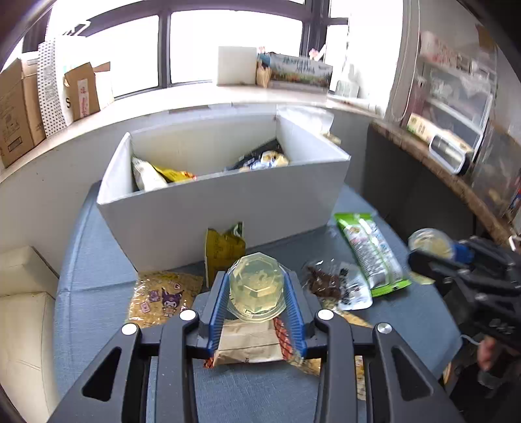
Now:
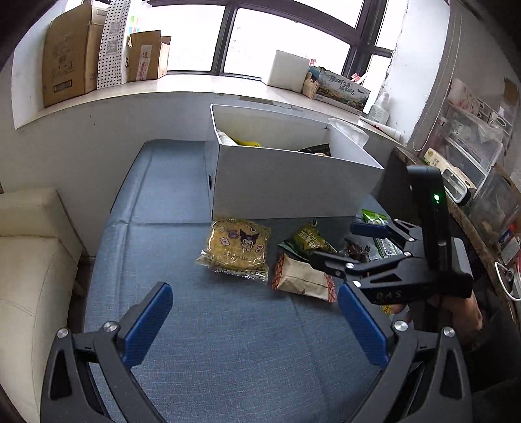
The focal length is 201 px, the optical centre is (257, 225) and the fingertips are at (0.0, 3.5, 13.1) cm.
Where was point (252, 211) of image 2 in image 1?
[182, 256]
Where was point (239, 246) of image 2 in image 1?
[160, 311]
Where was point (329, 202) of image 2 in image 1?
[288, 215]
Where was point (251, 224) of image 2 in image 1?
[176, 278]
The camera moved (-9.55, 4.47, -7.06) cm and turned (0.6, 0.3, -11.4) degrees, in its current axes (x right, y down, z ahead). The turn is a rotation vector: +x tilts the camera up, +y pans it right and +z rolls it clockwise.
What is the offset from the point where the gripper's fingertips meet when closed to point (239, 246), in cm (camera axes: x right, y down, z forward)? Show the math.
In image 1: (160, 311)
Lens distortion: too large to triangulate
Depth ≈ 24.8 cm
Right of the camera = (x - centre x) · depth / focal length = (239 - 257) · 24.8 / 201 = -2.2 cm
Down from the camera = (y - centre y) · depth / focal length = (246 - 225) · 24.8 / 201 = 2.6 cm
From the fingertips = (right, down, depth) - fingertips = (-2.2, 2.6, 24.8) - (0.0, 3.5, 13.1) = (-2.2, -0.9, 11.7) cm
Would closing now pinch that exact spot? no
